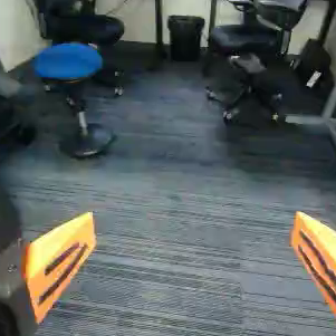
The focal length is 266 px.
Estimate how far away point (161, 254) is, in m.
1.145
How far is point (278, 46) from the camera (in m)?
1.704
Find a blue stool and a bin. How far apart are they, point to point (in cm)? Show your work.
Blue stool: pixel (67, 60), depth ≈ 131.3 cm
Bin: pixel (185, 37), depth ≈ 277.8 cm
Difference across the image ≈ 98.0 cm
Depth difference = 277.8 − 131.3 = 146.5 cm
Total distance = √(difference across the image² + depth difference²) = √(98.0² + 146.5²) = 176.3 cm
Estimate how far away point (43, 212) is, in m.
1.280
